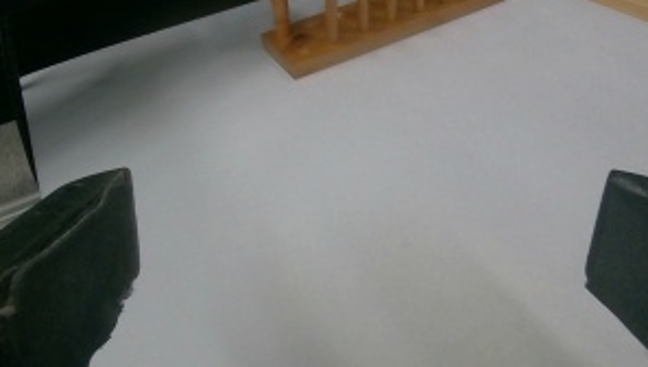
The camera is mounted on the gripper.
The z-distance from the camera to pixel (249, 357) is 229 mm.
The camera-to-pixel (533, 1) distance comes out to 455 mm.
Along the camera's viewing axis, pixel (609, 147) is 306 mm out.
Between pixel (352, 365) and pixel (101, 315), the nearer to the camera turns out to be pixel (101, 315).
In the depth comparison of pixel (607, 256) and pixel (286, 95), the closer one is pixel (607, 256).
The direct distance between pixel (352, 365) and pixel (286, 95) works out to 225 mm.
